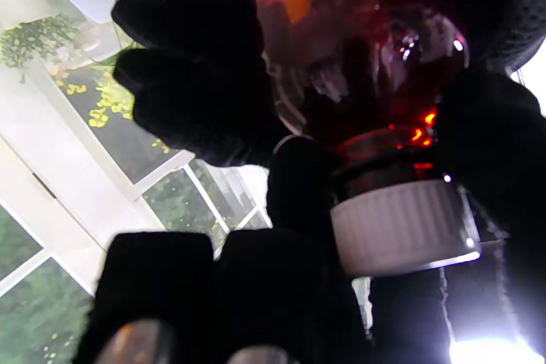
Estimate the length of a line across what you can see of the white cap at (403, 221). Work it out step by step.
Physical size ~ 2.0 cm
Endpoints: (397, 185), (412, 270)
Size in the image = sqrt((412 - 397)**2 + (270 - 185)**2) = 86 px
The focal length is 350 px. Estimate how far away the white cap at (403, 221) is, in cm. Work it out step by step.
Depth = focal length * physical size / size in the image = 350 * 2.0 / 86 = 8.1 cm
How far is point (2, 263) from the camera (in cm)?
38.2
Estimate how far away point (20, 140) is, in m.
0.407
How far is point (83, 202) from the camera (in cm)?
45.3
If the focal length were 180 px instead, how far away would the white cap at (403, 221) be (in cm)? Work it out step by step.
Depth = focal length * physical size / size in the image = 180 * 2.0 / 86 = 4.2 cm
